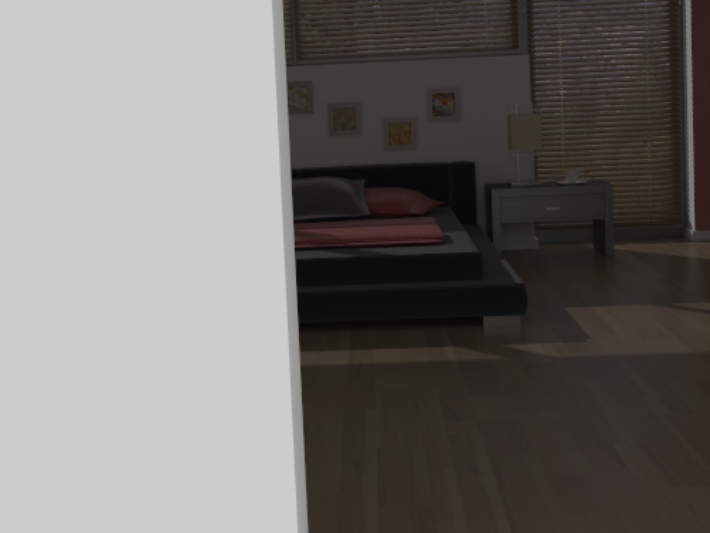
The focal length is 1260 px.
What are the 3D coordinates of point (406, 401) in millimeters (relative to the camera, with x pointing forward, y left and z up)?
(4266, -170, -453)

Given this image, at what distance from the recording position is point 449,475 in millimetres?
3463

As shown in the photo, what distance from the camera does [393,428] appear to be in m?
3.94

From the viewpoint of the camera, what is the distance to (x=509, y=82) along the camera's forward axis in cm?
773

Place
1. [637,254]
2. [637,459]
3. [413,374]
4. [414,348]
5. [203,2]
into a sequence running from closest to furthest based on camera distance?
[203,2]
[637,459]
[413,374]
[414,348]
[637,254]

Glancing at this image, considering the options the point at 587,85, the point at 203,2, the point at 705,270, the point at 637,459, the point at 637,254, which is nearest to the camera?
the point at 203,2

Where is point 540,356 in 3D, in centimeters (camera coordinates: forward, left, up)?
(488, -71, -34)

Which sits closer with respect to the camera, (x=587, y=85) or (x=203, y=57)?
(x=203, y=57)

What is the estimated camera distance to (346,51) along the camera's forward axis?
26.4 feet

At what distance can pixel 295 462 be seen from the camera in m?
1.60

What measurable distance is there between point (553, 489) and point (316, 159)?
15.5 feet

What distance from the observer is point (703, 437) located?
374 centimetres

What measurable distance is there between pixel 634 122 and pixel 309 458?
16.4 feet

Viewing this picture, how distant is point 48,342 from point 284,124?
409 mm

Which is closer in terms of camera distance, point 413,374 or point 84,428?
point 84,428

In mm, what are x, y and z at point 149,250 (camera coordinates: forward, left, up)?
(1541, 254, 20)

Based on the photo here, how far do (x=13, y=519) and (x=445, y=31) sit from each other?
264 inches

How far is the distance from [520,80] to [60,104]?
6.43 meters

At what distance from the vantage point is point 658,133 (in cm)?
804

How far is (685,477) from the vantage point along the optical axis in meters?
3.38

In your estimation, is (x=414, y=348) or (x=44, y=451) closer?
(x=44, y=451)

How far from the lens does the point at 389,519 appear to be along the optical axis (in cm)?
313

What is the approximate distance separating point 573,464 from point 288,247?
6.91 feet
